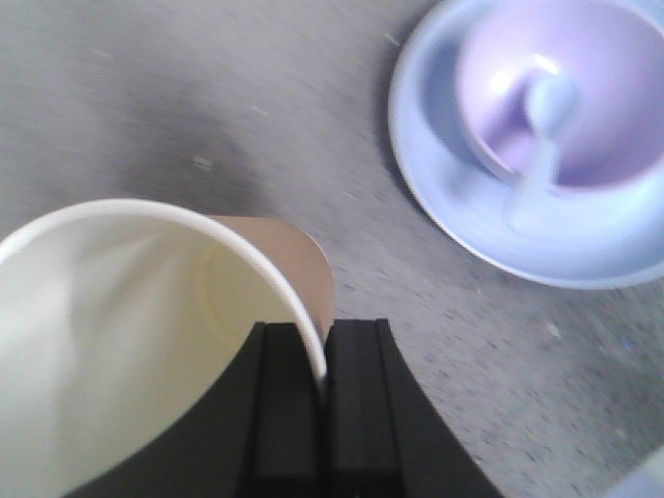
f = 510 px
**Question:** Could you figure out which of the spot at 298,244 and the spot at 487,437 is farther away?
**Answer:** The spot at 487,437

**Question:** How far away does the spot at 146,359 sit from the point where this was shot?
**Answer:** Approximately 6.9 in

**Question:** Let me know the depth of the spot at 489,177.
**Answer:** Approximately 13.3 in

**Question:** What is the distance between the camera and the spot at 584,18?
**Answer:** Approximately 12.8 in

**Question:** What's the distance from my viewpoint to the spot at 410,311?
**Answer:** Approximately 12.9 in

